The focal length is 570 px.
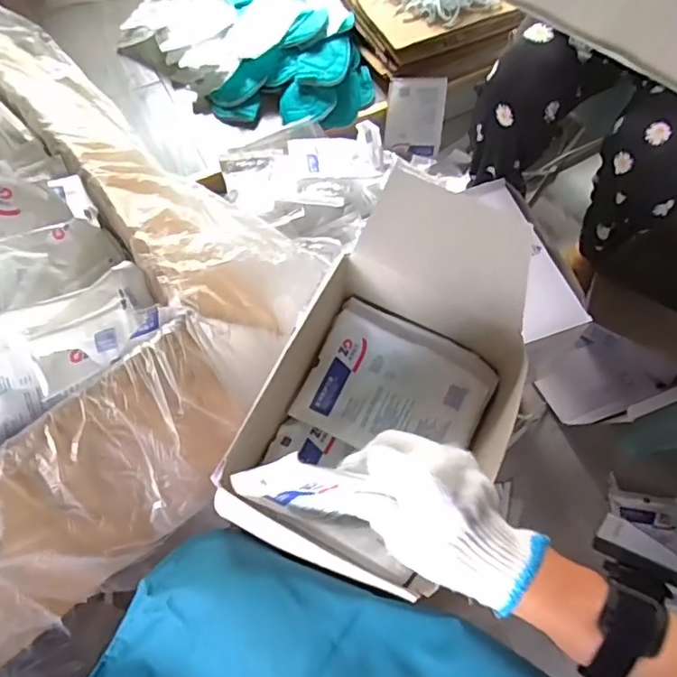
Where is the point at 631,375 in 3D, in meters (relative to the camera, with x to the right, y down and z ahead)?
(0.550, 0.069, 1.073)

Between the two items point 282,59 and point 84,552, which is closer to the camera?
point 84,552

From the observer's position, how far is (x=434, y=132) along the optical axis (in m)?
1.29

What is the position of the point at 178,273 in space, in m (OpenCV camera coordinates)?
(-0.152, -0.061, 0.544)

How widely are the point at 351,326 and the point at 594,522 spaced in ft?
2.35

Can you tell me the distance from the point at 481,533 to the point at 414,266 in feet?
0.97

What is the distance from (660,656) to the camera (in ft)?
1.13

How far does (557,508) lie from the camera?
1.06 m

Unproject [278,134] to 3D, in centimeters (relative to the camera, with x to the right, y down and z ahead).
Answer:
(-12.6, -42.8, 120.2)

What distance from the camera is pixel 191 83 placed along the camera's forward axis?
4.111ft

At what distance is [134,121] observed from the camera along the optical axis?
4.101ft

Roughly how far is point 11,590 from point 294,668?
0.889 feet

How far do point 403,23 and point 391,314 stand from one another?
2.895 feet

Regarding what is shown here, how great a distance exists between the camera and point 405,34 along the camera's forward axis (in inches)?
48.38

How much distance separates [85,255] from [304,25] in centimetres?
86.7

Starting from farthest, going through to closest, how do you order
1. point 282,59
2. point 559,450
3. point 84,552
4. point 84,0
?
point 84,0
point 282,59
point 559,450
point 84,552

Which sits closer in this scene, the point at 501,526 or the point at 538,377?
the point at 501,526

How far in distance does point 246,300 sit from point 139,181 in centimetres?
16.7

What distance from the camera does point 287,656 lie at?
45.2 centimetres

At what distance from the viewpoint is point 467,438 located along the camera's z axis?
0.61 meters

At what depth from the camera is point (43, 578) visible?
52.5 cm

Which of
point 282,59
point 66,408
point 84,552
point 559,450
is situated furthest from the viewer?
point 282,59

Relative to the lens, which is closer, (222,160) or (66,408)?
(66,408)
